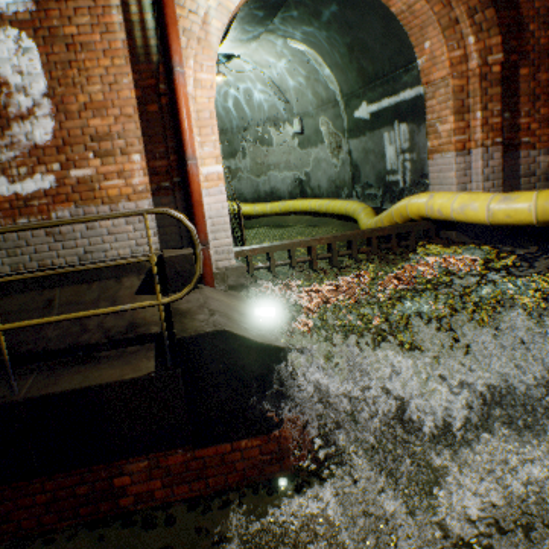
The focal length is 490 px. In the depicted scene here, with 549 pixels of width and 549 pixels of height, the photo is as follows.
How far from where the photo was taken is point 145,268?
5.92 meters

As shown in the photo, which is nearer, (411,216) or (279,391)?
(279,391)

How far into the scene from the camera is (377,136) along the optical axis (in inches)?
408

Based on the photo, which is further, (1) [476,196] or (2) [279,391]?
(1) [476,196]

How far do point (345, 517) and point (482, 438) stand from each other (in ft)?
5.44

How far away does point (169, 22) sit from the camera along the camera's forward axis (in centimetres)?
531

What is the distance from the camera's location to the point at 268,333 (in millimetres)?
4448

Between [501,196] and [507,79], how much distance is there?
1.94 m

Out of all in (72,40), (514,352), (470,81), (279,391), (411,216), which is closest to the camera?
(279,391)

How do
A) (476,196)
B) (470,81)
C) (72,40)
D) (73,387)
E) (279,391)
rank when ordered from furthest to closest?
1. (470,81)
2. (476,196)
3. (72,40)
4. (279,391)
5. (73,387)

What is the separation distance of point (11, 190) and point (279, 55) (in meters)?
8.62

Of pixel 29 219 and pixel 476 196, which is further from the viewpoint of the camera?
pixel 476 196

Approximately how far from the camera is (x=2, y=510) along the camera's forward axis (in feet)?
12.7

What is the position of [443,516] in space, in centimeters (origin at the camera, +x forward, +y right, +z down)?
(518, 175, 253)

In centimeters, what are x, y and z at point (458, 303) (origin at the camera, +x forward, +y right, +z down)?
(584, 214, 34)

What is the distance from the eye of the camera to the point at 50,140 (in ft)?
18.1

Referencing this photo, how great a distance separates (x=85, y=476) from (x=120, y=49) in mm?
4570

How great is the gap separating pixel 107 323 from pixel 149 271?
106 cm

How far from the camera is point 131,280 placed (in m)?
5.77

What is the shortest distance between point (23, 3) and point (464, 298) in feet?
19.5

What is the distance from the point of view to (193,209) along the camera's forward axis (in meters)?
5.71

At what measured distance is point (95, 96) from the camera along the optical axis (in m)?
5.56

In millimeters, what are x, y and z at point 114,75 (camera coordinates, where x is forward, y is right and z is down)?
(5573, -1866, -2314)
